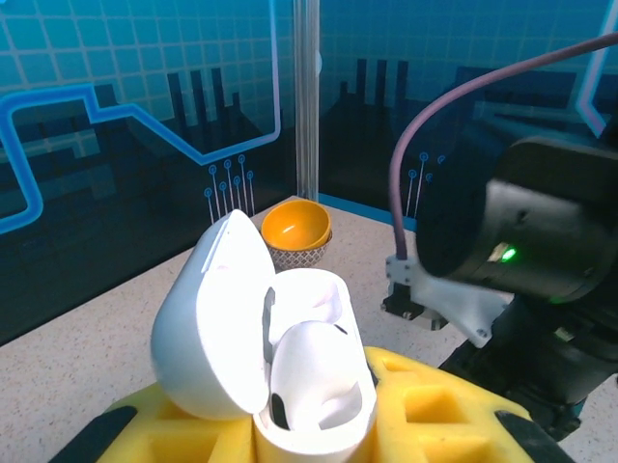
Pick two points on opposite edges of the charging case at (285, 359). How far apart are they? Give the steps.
True size ≈ 3.9 cm
Opposite edges: (173, 285), (375, 419)
Apparent size = √((375 - 173)² + (419 - 285)²) = 242 px
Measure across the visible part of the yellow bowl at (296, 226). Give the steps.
True size ≈ 11.2 cm
Opposite edges: (262, 225), (330, 225)
Apparent size = 330 - 262 = 68 px
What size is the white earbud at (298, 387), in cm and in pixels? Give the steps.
True size ≈ 1.8 cm
Opposite edges: (274, 419), (342, 329)
Apparent size = √((342 - 274)² + (419 - 329)²) = 113 px
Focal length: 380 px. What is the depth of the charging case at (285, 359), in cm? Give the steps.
Distance from the camera = focal length · true size / apparent size = 380 · 3.9 / 242 = 6.1 cm
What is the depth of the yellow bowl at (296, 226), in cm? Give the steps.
Distance from the camera = focal length · true size / apparent size = 380 · 11.2 / 68 = 62.6 cm
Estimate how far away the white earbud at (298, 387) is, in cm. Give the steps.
Distance from the camera = focal length · true size / apparent size = 380 · 1.8 / 113 = 6.1 cm
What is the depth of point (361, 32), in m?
0.71
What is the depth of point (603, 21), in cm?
50.7
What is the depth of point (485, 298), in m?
0.24
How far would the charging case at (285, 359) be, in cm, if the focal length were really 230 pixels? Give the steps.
Distance from the camera = focal length · true size / apparent size = 230 · 3.9 / 242 = 3.7 cm
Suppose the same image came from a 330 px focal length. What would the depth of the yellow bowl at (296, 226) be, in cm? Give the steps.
Distance from the camera = focal length · true size / apparent size = 330 · 11.2 / 68 = 54.4 cm
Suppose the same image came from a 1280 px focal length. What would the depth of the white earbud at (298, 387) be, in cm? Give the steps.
Distance from the camera = focal length · true size / apparent size = 1280 · 1.8 / 113 = 20.4 cm
